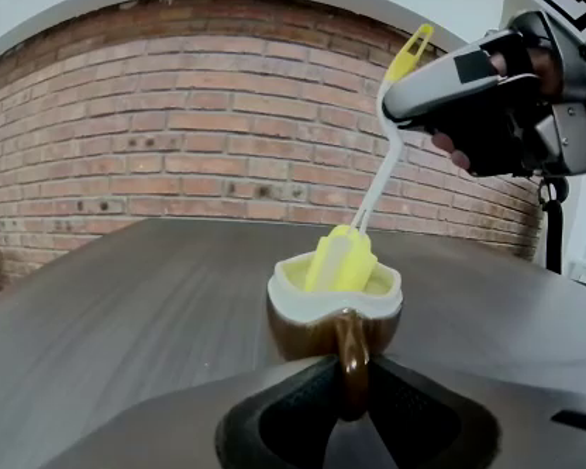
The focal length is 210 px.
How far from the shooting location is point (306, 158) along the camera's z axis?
60.6cm

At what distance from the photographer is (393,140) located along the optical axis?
0.14 m

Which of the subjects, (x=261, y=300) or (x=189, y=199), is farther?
(x=189, y=199)

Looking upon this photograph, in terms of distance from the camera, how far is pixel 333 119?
22.90 inches

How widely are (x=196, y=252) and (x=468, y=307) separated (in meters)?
0.43

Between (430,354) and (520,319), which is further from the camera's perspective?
(520,319)

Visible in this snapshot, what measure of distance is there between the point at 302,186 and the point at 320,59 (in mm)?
387

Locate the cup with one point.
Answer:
(323, 314)

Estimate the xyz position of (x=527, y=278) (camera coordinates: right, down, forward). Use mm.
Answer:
(521, 93, 286)

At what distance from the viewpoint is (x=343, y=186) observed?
63.0 cm

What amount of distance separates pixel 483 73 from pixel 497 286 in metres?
0.37

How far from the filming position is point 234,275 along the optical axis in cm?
28.9

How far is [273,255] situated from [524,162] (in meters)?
0.36

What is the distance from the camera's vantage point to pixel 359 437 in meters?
0.08

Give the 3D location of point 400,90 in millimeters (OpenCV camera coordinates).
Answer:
(64, -96, 112)

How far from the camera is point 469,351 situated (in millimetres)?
133

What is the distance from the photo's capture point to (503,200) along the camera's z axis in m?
0.66

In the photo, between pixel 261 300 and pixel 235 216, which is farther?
pixel 235 216
